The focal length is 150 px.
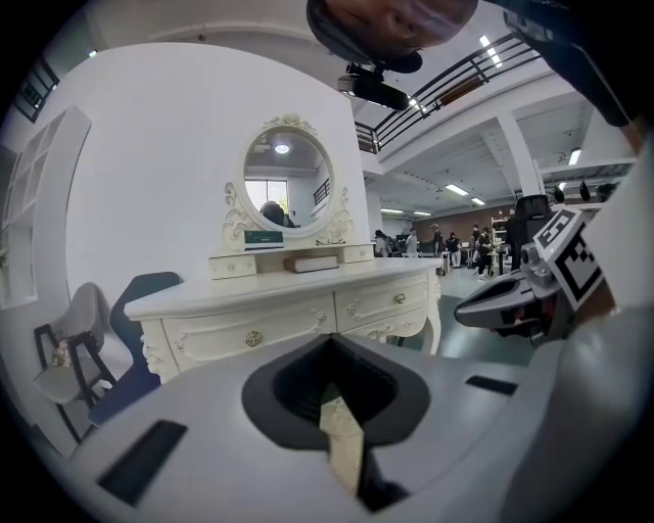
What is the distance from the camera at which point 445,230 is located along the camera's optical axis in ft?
14.739

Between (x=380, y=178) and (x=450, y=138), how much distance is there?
1.469 meters

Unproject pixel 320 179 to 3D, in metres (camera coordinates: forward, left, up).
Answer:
(0.631, 0.034, 0.365)

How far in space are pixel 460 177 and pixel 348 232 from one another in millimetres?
4019

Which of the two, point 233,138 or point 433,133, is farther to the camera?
point 433,133

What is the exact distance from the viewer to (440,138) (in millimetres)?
1547

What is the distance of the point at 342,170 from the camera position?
0.660 metres

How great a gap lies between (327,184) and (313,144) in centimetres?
22.0

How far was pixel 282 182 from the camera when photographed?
1.873 feet

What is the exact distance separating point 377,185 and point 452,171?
66.26 inches

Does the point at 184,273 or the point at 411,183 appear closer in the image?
the point at 184,273

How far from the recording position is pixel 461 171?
241.1 centimetres

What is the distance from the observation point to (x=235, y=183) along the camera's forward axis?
0.466 metres

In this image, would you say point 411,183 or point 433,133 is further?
point 411,183

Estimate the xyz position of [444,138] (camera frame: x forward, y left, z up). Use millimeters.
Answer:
(1512, -1633, 1745)

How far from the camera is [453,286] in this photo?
244.4cm

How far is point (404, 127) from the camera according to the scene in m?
2.187
